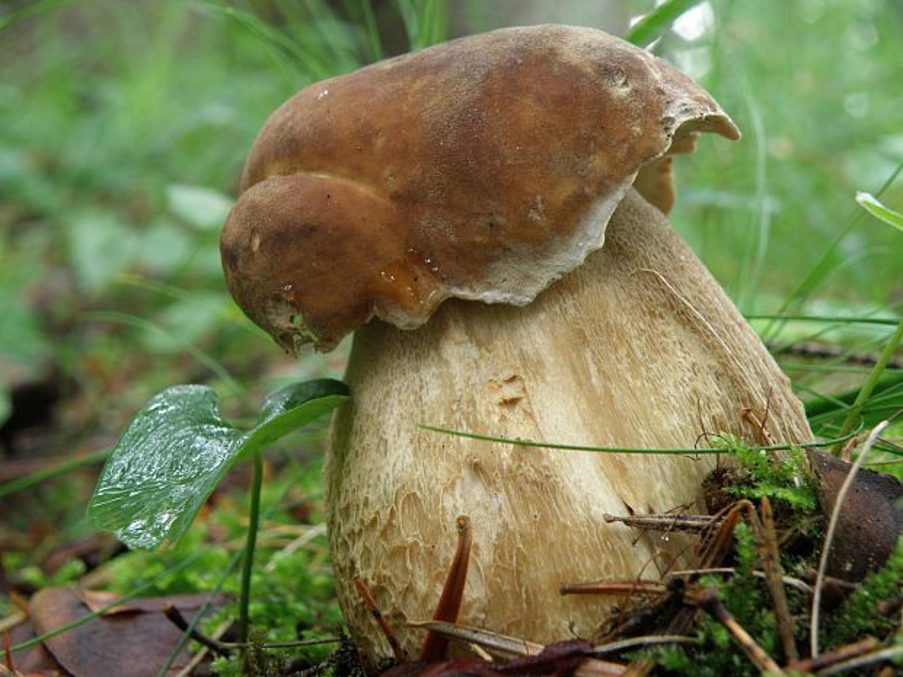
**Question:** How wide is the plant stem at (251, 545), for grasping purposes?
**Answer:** The plant stem at (251, 545): about 0.2 centimeters.

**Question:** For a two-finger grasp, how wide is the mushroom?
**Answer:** I'd put it at 7.4 centimeters.

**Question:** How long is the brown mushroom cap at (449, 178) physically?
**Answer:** Estimated 8.4 centimeters.

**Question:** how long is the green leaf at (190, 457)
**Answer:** 4.7 centimeters or so.

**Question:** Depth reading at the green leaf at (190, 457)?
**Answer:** The green leaf at (190, 457) sits about 20.9 centimeters away.

